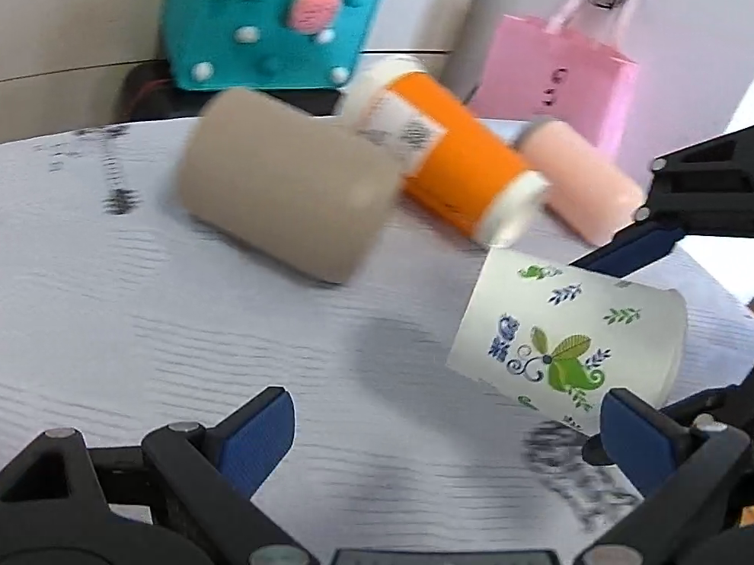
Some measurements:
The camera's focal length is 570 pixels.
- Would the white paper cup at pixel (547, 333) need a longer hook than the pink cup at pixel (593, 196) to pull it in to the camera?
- no
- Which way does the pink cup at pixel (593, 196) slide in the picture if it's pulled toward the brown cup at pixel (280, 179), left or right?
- left
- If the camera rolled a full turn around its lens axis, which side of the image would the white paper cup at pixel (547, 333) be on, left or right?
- right
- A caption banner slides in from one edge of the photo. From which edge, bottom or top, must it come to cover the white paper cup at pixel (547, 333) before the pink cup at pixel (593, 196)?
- bottom
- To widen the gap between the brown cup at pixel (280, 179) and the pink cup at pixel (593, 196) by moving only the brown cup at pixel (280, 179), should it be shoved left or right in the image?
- left
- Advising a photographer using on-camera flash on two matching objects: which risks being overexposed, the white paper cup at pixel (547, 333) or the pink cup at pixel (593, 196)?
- the white paper cup
